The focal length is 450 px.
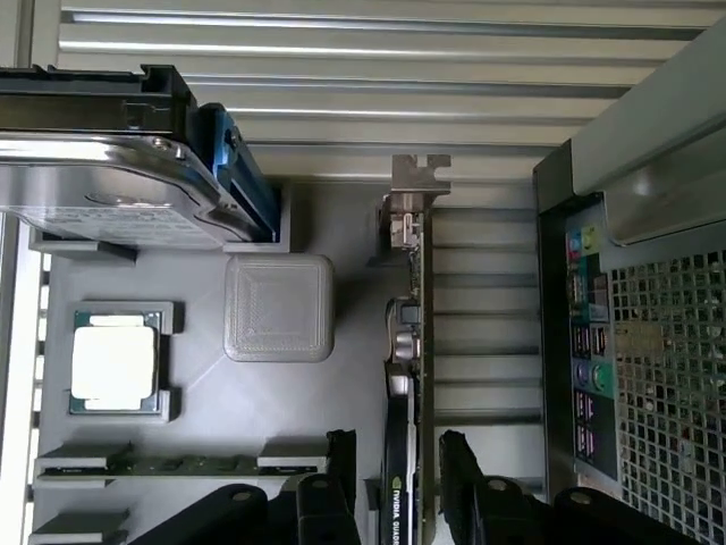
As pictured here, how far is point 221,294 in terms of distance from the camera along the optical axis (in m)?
0.255

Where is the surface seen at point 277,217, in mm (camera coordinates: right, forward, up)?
(-43, 227, 31)

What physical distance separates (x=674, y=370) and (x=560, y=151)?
118mm

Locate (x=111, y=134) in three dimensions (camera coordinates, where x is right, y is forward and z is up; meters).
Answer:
(-0.062, 0.110, 0.036)

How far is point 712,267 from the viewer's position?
5.92 inches

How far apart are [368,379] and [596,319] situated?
0.407 feet

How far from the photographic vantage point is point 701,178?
15.6 centimetres

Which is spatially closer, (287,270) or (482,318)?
(287,270)

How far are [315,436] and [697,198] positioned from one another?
20.9 centimetres

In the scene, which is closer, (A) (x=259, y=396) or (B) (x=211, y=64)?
(A) (x=259, y=396)

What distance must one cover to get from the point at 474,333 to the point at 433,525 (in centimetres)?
10.6

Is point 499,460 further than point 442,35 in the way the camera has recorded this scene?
No

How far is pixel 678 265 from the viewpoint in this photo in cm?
16.6

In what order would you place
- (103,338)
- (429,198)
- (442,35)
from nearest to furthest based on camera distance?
(429,198), (103,338), (442,35)

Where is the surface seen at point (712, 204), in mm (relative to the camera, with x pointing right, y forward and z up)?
(118, 149, 25)

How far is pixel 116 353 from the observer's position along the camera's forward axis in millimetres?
236

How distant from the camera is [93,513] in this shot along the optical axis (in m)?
0.240

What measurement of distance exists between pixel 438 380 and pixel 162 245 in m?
0.171

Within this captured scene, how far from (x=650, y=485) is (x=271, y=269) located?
0.180 m

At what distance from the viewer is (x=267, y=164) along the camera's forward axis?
0.885 ft

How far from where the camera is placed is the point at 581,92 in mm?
279

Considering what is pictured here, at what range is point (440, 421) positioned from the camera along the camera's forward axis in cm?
25.9

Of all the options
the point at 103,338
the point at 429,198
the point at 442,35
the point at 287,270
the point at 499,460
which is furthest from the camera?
the point at 442,35
